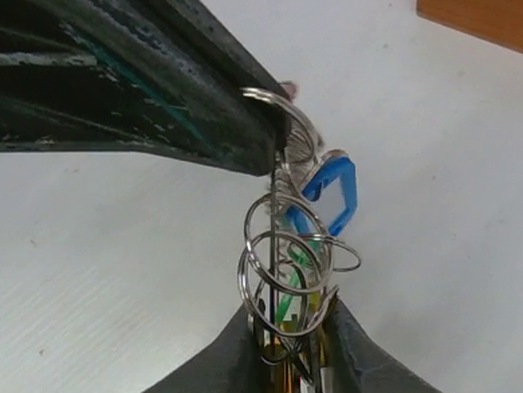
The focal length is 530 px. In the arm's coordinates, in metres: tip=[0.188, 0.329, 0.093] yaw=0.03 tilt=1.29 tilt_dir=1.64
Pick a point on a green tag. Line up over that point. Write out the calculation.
Green tag: at (283, 306)
Spot straight below the gripper: (295, 307)
Gap right in the picture ≈ 0.001 m
Gap up in the picture ≈ -0.008 m
Picture right, in the arm's axes = (cos(yaw), sin(yaw)) = (cos(0.03), sin(0.03)) = (1.000, 0.030)
Picture up, in the arm's axes = (-sin(yaw), cos(yaw)) = (-0.030, 1.000)
Move = gap right · picture right + gap up · picture up = 0.001 · (1.000, 0.030) + (-0.008) · (-0.030, 1.000) = (0.001, -0.008) m
Target = tip + move = (0.188, 0.329) + (0.001, -0.008) = (0.189, 0.321) m
Distance to move = √(0.001² + (-0.008)²) = 0.008 m
Lined up before moving (within 0.02 m)? 0.008 < 0.02, so yes
